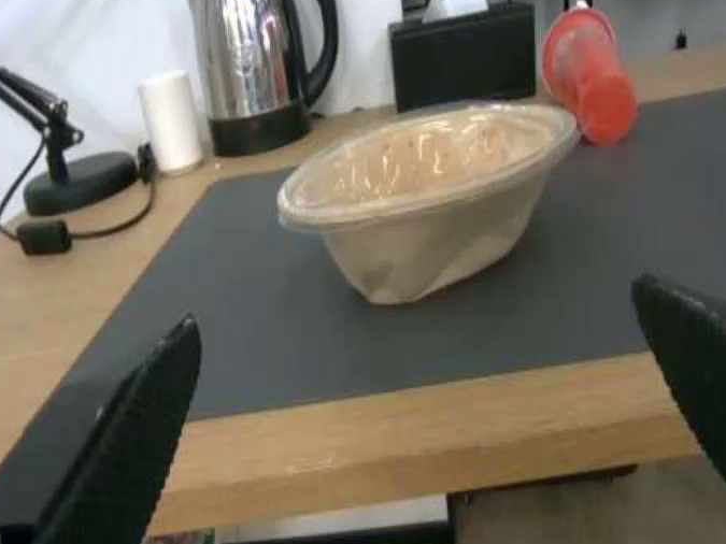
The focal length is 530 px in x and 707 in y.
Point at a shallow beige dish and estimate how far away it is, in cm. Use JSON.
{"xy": [418, 201], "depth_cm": 29.2}
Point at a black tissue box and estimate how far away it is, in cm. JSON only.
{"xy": [472, 56], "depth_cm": 73.4}
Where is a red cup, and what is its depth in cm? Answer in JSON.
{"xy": [583, 72], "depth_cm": 54.5}
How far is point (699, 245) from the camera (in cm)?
35.7
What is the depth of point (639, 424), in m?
0.246
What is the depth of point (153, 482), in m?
0.097
